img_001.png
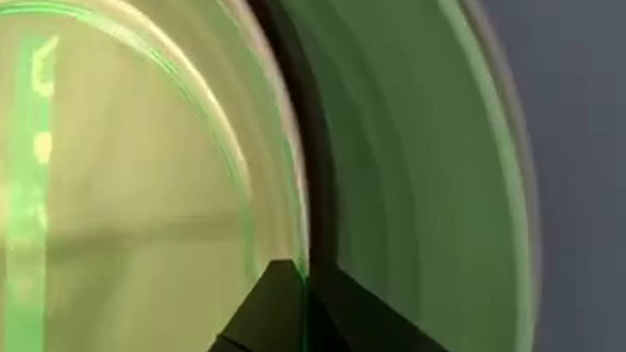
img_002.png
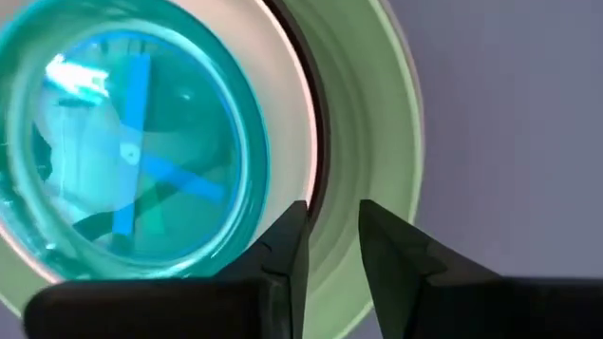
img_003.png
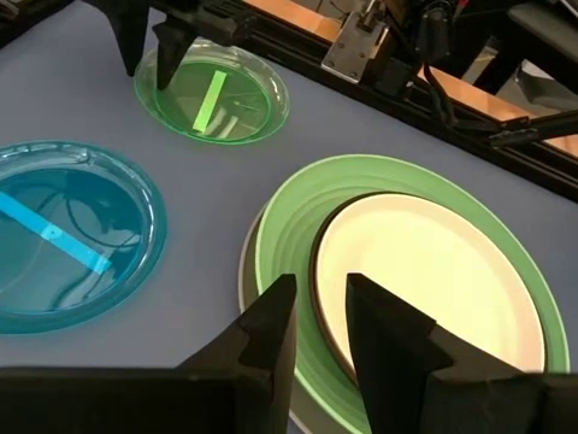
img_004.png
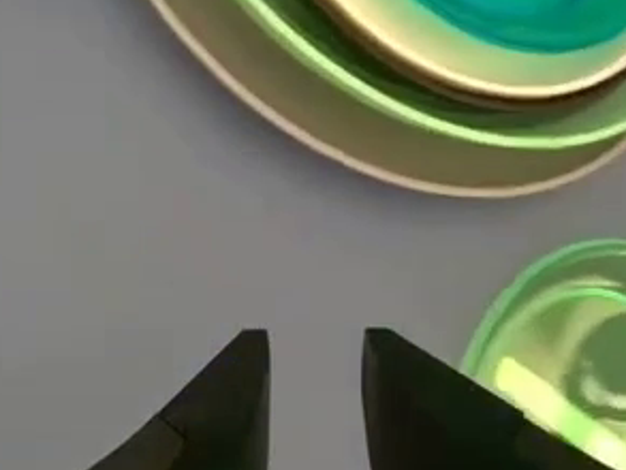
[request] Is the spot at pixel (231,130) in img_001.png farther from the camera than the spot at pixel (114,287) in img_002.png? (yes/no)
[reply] yes
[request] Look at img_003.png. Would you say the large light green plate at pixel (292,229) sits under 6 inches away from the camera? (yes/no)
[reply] no
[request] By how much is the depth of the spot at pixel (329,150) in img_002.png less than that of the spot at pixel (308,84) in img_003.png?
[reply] 12.2 inches
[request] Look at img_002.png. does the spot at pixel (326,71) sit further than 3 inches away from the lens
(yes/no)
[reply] yes
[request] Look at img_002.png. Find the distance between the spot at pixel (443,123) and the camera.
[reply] approximately 6.8 inches
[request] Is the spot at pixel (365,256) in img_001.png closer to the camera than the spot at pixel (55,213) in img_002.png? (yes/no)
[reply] yes
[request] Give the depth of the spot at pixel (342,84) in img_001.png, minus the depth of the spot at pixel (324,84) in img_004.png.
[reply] -2.5 inches
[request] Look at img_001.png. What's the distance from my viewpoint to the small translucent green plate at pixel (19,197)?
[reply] approximately 5.9 inches
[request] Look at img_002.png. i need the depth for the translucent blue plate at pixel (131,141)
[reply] approximately 6.8 inches
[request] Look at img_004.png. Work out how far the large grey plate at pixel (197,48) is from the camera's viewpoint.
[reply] approximately 7.8 inches
